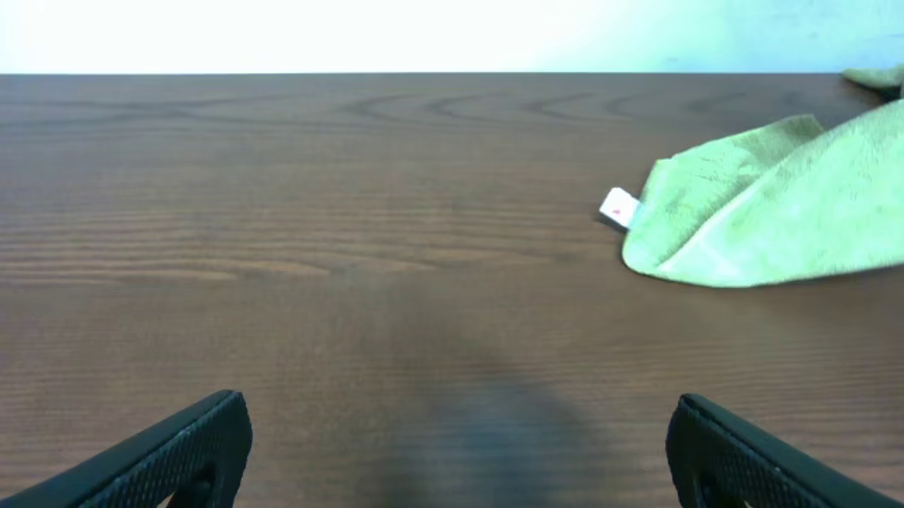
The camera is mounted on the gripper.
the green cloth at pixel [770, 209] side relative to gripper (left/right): right
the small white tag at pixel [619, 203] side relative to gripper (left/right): right
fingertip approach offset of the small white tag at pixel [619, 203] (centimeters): 28.2
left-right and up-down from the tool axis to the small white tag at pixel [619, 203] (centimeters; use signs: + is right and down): (13.3, 5.5)
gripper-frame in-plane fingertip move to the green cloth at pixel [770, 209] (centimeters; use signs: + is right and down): (21.2, 3.5)
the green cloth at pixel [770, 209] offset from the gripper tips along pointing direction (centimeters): 21.8
